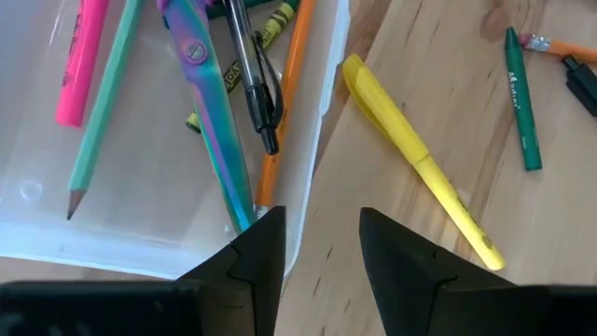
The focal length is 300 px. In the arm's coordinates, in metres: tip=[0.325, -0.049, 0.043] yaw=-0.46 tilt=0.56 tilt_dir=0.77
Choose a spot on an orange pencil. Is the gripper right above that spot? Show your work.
Orange pencil: at (264, 200)
Where the gripper would land: (304, 224)
Gap right in the picture ≈ -0.020 m
Gap up in the picture ≈ 0.011 m
Picture right, in the arm's axes = (cos(yaw), sin(yaw)) = (cos(-0.46), sin(-0.46)) = (0.896, -0.444)
Picture up, in the arm's axes = (-sin(yaw), cos(yaw)) = (0.444, 0.896)
Move = gap right × picture right + gap up × picture up = -0.020 × (0.896, -0.444) + 0.011 × (0.444, 0.896) = (-0.013, 0.019) m
Goal = tip + move = (0.325, -0.049) + (-0.013, 0.019) = (0.312, -0.030) m
Distance to move = √((-0.013)² + 0.019²) = 0.023 m
Lined up (within 0.02 m)? 0.023 ≥ 0.02, so no
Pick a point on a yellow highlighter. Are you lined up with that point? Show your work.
Yellow highlighter: at (376, 104)
Where the gripper would land: (304, 224)
Gap right in the picture ≈ 0.033 m
Gap up in the picture ≈ 0.059 m
Picture right, in the arm's axes = (cos(yaw), sin(yaw)) = (cos(-0.46), sin(-0.46)) = (0.896, -0.444)
Picture up, in the arm's axes = (-sin(yaw), cos(yaw)) = (0.444, 0.896)
Move = gap right × picture right + gap up × picture up = 0.033 × (0.896, -0.444) + 0.059 × (0.444, 0.896) = (0.056, 0.038) m
Goal = tip + move = (0.325, -0.049) + (0.056, 0.038) = (0.381, -0.011) m
Distance to move = √(0.056² + 0.038²) = 0.068 m
Lined up (within 0.02 m)? 0.068 ≥ 0.02, so no
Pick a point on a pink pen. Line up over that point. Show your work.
Pink pen: at (88, 18)
Where the gripper would land: (304, 224)
Gap right in the picture ≈ -0.101 m
Gap up in the picture ≈ 0.088 m
Picture right, in the arm's axes = (cos(yaw), sin(yaw)) = (cos(-0.46), sin(-0.46)) = (0.896, -0.444)
Picture up, in the arm's axes = (-sin(yaw), cos(yaw)) = (0.444, 0.896)
Move = gap right × picture right + gap up × picture up = -0.101 × (0.896, -0.444) + 0.088 × (0.444, 0.896) = (-0.051, 0.124) m
Goal = tip + move = (0.325, -0.049) + (-0.051, 0.124) = (0.274, 0.075) m
Distance to move = √((-0.051)² + 0.124²) = 0.134 m
Already lined up (within 0.02 m)? 0.134 ≥ 0.02, so no
